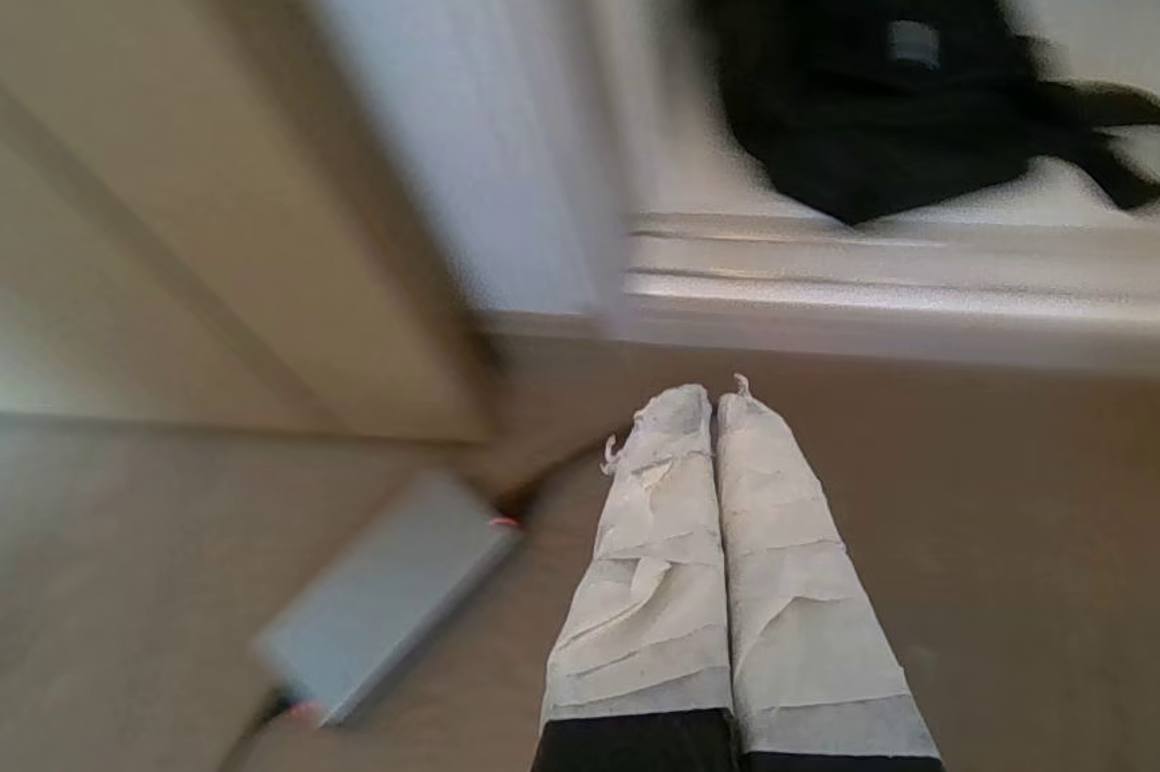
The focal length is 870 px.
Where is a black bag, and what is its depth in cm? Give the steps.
Location: (895, 111)
Opposite edges: (720, 95), (1152, 95)
Span in the image = 1152 - 720 = 432 px
Actual span: about 35.9 cm
Distance from the camera = focal length * actual span / span in the image = 870 * 35.9 / 432 = 72.3 cm
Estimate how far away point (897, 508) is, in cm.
75.2
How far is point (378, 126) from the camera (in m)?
0.597
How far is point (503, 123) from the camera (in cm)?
58.4
